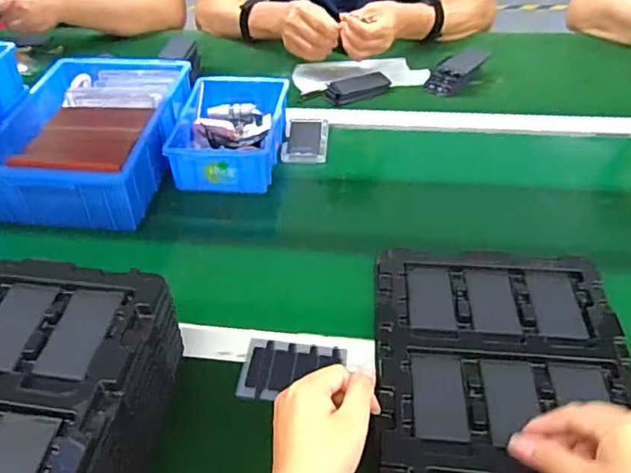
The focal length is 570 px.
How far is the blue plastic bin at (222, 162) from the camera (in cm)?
76.9
